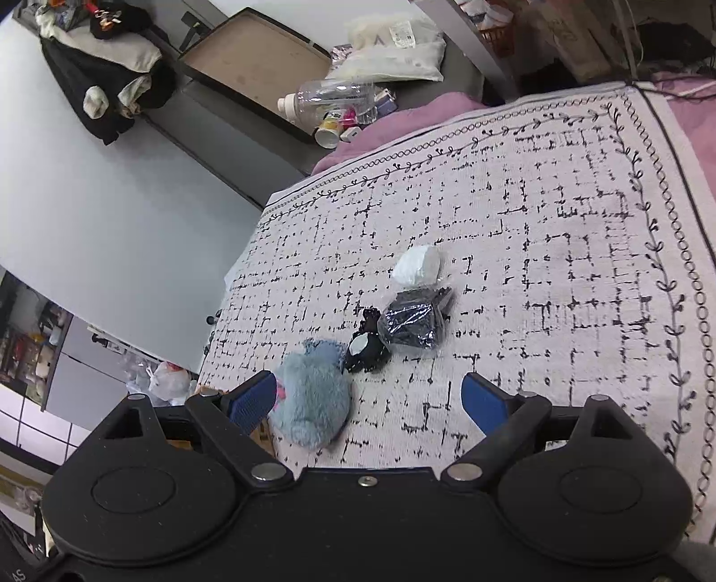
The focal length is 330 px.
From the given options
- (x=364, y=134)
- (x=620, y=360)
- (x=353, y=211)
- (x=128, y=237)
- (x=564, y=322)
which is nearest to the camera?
(x=620, y=360)

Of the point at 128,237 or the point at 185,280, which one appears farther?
the point at 185,280

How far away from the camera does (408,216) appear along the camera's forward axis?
40.8cm

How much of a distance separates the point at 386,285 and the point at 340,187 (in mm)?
231

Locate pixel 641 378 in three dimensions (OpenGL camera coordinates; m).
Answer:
(0.194, -0.059, -0.172)

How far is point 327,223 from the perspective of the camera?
1.648 feet

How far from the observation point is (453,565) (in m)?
0.034

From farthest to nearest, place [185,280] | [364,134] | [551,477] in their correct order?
[185,280], [364,134], [551,477]

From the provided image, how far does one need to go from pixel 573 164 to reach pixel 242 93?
698 mm

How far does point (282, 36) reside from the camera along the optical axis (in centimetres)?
73.9

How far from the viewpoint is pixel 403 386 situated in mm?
293

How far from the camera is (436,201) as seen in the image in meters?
0.381

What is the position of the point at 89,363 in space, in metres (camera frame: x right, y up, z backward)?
(-2.050, -0.503, -1.791)

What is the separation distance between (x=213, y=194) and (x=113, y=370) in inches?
64.27

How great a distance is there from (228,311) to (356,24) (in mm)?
817

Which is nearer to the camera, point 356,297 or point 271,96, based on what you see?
point 356,297

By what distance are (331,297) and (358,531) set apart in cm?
39.0

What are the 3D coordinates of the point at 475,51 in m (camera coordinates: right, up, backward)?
(0.183, 0.413, -0.434)

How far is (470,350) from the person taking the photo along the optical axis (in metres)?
0.267

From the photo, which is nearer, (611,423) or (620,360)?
(611,423)

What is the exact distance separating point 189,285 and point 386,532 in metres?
1.604

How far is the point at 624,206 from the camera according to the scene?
22.8 centimetres

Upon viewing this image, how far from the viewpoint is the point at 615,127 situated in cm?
25.9
